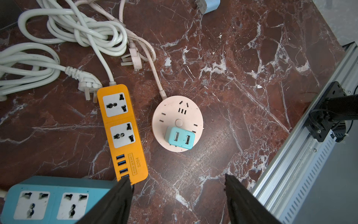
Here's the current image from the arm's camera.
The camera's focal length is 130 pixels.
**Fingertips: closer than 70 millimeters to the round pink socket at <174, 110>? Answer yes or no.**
no

